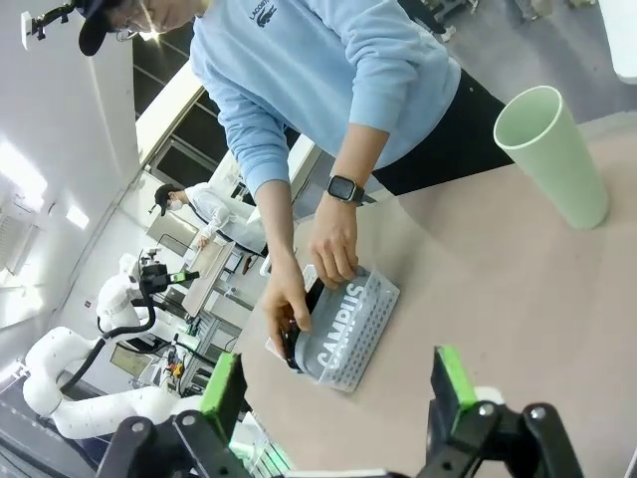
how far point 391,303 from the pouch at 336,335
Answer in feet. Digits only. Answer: 0.4
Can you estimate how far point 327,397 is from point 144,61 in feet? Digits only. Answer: 17.3
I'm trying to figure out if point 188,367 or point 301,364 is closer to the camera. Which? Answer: point 301,364
